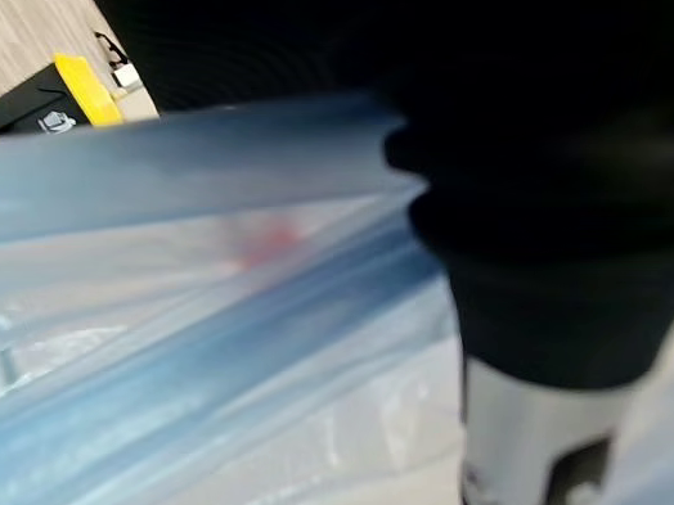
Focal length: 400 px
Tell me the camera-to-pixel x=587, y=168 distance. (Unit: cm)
6.2
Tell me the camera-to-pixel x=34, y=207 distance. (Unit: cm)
13.3
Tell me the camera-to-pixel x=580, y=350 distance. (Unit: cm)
11.6
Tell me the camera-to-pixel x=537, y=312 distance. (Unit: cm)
12.7
